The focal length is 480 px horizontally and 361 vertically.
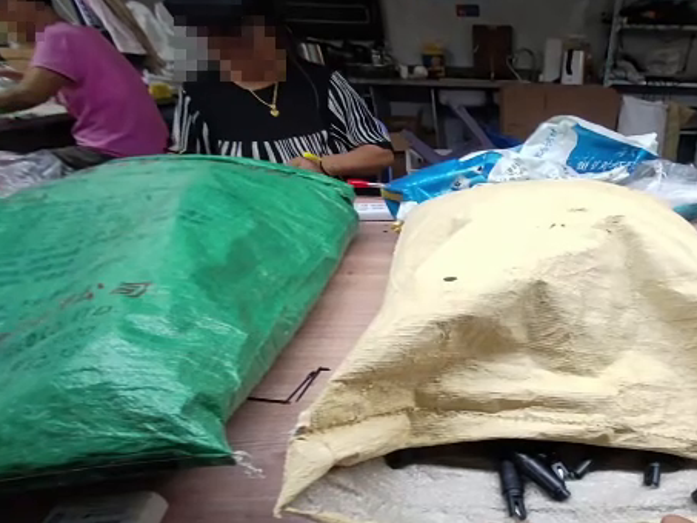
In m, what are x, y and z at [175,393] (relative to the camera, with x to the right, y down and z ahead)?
(-0.118, 0.124, 0.383)

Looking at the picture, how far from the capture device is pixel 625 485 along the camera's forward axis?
311mm

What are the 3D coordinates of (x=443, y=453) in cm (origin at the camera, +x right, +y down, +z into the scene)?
(7.2, 22.0, 39.4)

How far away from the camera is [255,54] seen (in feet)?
4.928

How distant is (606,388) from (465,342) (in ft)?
0.450

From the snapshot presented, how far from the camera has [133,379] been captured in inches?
15.69

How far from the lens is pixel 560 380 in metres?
0.378

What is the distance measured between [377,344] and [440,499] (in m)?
0.179

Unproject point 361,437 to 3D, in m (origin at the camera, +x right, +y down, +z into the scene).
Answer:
(0.002, 0.171, 0.355)

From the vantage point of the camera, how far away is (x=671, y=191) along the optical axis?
92.1 cm

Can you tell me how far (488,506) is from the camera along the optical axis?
330 millimetres

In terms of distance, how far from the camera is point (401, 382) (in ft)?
1.276

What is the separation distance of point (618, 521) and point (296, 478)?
0.245 metres

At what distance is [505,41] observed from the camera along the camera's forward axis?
3.887m

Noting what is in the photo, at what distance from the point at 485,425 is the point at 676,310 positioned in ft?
0.780

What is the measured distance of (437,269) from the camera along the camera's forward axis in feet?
1.452
